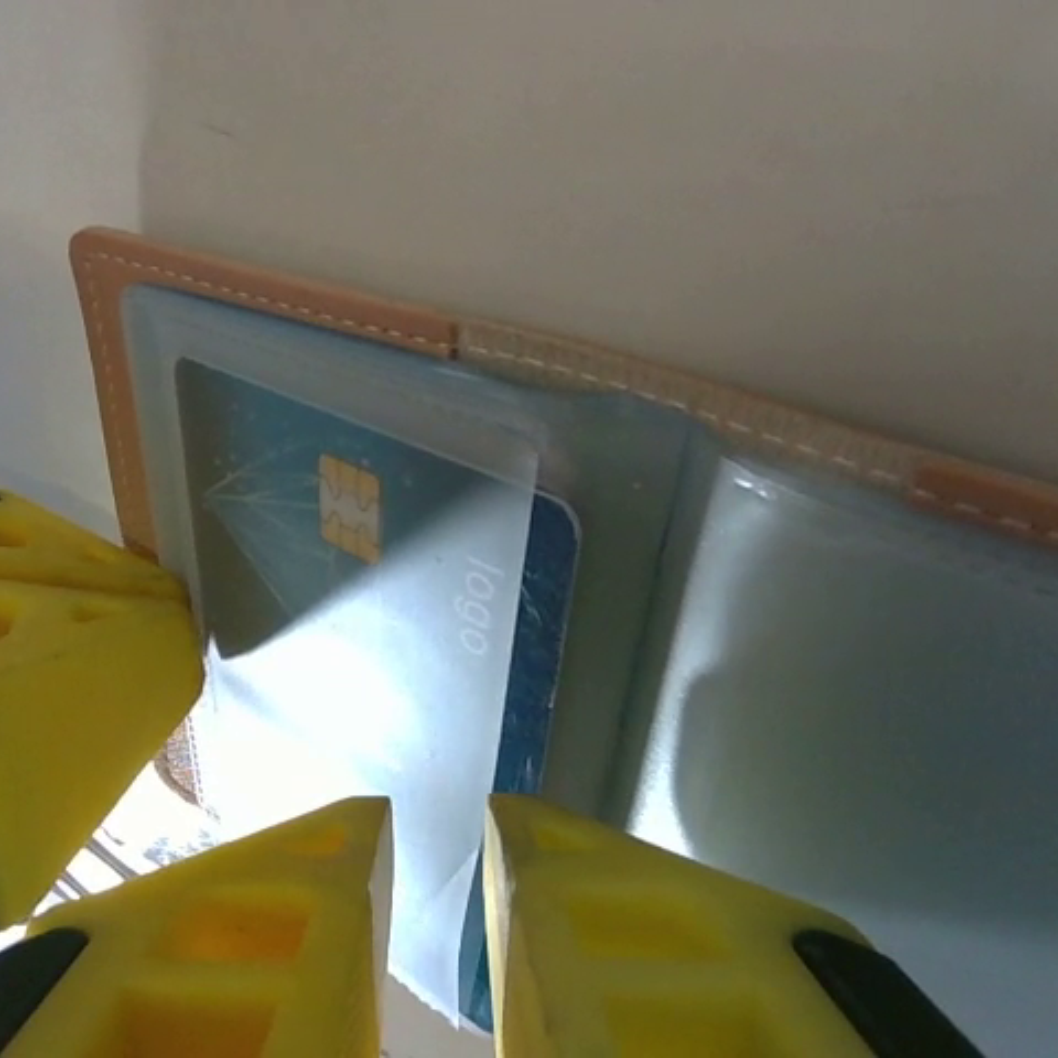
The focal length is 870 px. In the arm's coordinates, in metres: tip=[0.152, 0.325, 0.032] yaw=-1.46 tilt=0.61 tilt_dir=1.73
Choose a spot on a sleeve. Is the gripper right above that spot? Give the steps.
Sleeve: pixel (355, 585)
Spot straight below the gripper: (493, 778)
Error right in the image ≈ -0.020 m
Error up in the image ≈ 0.019 m
Image right, in the arm's axes = (cos(yaw), sin(yaw)) = (cos(-1.46), sin(-1.46)) = (0.111, -0.994)
Image up, in the arm's axes = (-sin(yaw), cos(yaw)) = (0.994, 0.111)
Move = error right · image right + error up · image up = -0.020 · (0.111, -0.994) + 0.019 · (0.994, 0.111) = (0.017, 0.022) m
Goal = tip + move = (0.152, 0.325) + (0.017, 0.022) = (0.169, 0.347) m
Length of the move = √(0.017² + 0.022²) = 0.028 m
Lined up (within 0.02 m)? 0.028 ≥ 0.02, so no
